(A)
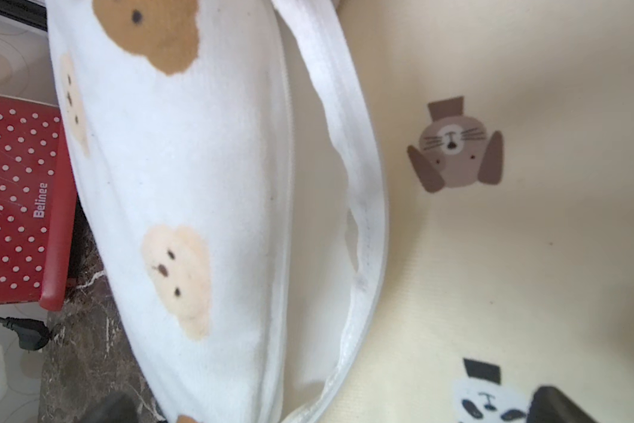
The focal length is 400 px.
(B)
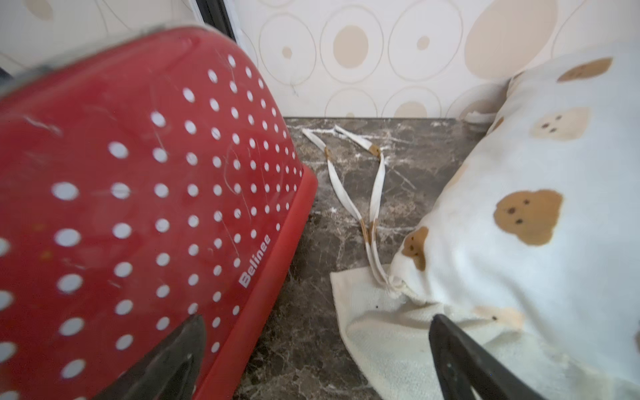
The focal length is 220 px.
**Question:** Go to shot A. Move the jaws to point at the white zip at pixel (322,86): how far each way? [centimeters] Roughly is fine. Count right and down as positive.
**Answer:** (0, -6)

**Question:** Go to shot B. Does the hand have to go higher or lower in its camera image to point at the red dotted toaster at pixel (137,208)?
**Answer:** up

